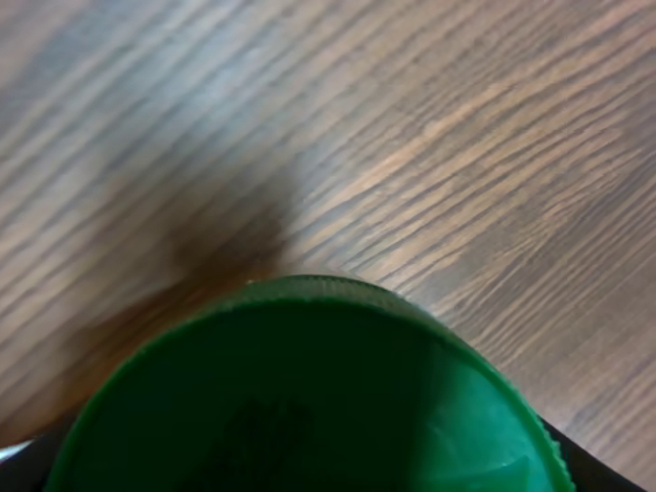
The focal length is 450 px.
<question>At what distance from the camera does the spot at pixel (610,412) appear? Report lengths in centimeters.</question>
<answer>23.3</answer>
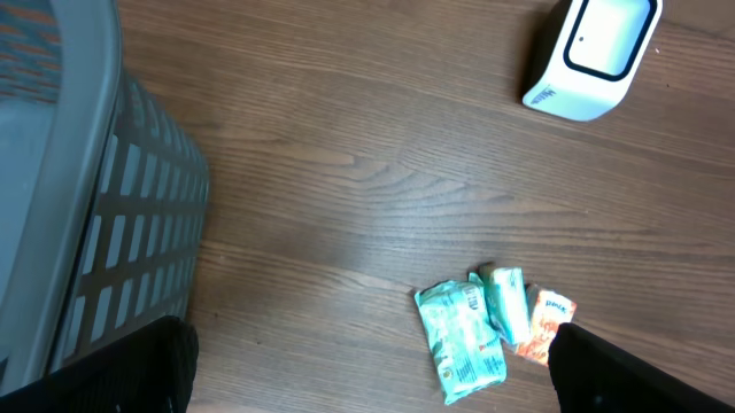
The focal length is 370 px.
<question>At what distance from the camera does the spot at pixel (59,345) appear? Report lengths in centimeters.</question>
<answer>13.7</answer>
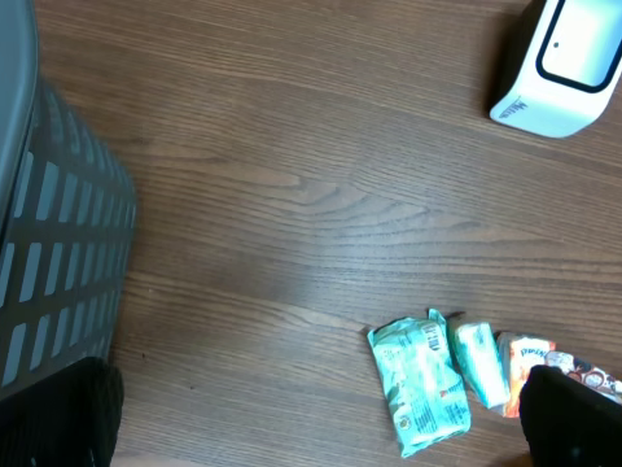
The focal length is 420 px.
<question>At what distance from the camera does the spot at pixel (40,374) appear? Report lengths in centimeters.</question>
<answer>21.2</answer>
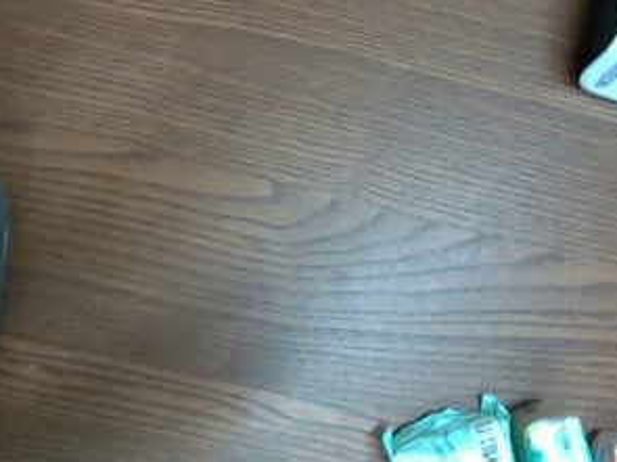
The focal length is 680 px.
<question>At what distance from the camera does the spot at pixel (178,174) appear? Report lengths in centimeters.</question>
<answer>40.5</answer>
